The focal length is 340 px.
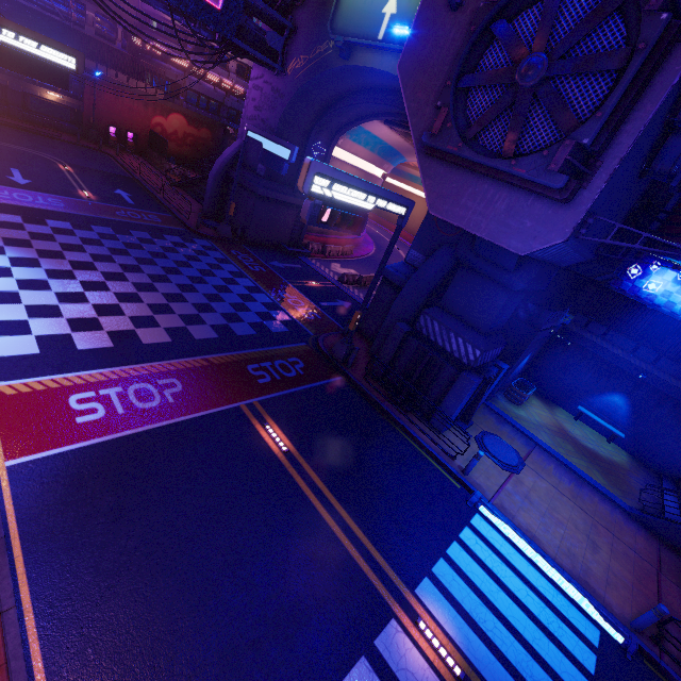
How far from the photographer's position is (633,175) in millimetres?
9273

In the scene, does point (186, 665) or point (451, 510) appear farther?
point (451, 510)

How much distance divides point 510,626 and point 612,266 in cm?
1892

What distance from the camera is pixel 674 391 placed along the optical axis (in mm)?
17141

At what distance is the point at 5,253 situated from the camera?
43.0ft

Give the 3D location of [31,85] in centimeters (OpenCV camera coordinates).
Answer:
(-2705, -2230, 2980)

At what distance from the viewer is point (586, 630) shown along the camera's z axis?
8812 millimetres

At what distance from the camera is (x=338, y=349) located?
15383 millimetres

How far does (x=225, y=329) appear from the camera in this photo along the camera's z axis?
14.4 m

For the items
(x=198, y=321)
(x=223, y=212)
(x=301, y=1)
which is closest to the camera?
(x=198, y=321)

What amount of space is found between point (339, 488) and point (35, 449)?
23.8 ft

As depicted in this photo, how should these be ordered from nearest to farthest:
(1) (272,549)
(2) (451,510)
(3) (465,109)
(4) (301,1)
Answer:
(1) (272,549) → (3) (465,109) → (2) (451,510) → (4) (301,1)

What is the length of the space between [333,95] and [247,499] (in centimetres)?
2375

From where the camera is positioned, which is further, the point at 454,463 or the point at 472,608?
the point at 454,463

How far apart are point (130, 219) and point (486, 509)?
23.9 m

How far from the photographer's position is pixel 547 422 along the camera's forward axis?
59.0 feet

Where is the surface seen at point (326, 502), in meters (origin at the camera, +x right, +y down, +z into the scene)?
(-0.38, 4.34, 9.11)

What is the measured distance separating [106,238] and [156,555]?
652 inches

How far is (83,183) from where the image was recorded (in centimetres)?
2312

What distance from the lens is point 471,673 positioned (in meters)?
6.99

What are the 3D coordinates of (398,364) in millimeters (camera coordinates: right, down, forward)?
(2482, 1024, 14570)

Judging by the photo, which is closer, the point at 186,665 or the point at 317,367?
the point at 186,665

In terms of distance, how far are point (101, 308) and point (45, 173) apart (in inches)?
665
